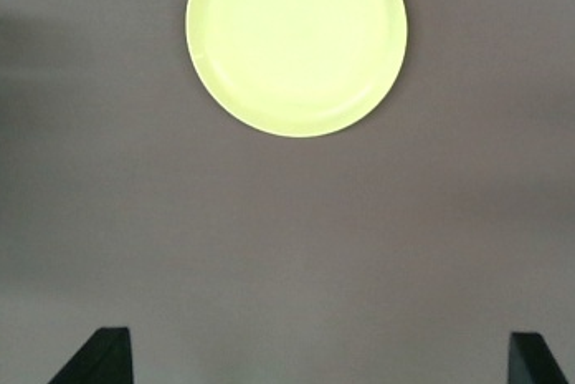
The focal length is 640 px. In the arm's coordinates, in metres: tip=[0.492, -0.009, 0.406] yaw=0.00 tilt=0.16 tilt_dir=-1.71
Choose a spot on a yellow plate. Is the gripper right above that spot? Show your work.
Yellow plate: pixel (296, 9)
Going straight down, the gripper lands at: (362, 57)
Error right in the image ≈ -0.055 m
Error up in the image ≈ 0.042 m
Image right, in the arm's axes = (cos(yaw), sin(yaw)) = (cos(0.00), sin(0.00)) = (1.000, 0.000)
Image up, in the arm's axes = (-sin(yaw), cos(yaw)) = (0.000, 1.000)
Move = error right × image right + error up × image up = -0.055 × (1.000, 0.000) + 0.042 × (0.000, 1.000) = (-0.055, 0.042) m
New position = tip + move = (0.492, -0.009) + (-0.055, 0.042) = (0.437, 0.033) m
Distance to move = √((-0.055)² + 0.042²) = 0.069 m
Lined up (within 0.02 m)? 0.069 ≥ 0.02, so no
